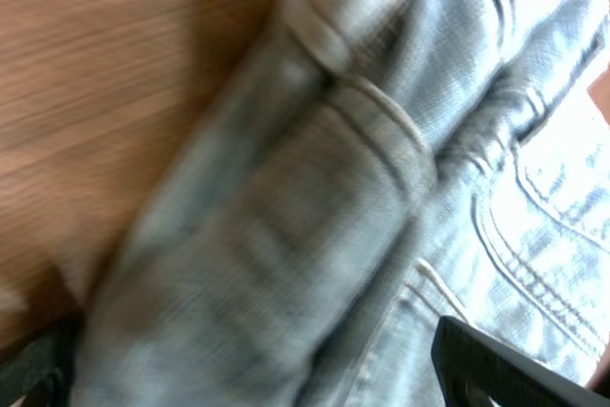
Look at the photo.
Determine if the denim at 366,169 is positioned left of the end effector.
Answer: no
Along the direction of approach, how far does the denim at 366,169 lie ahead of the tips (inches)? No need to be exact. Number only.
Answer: 1
